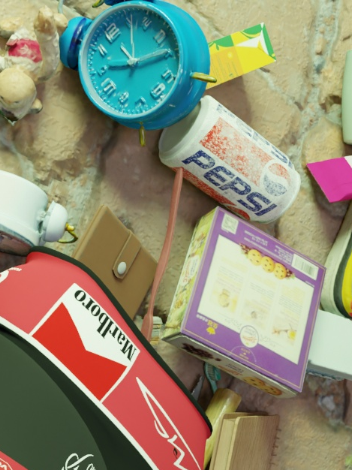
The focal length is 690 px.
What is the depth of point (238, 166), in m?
0.657
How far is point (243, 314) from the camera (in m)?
0.668
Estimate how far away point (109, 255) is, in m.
0.643
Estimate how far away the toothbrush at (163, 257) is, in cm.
67.9
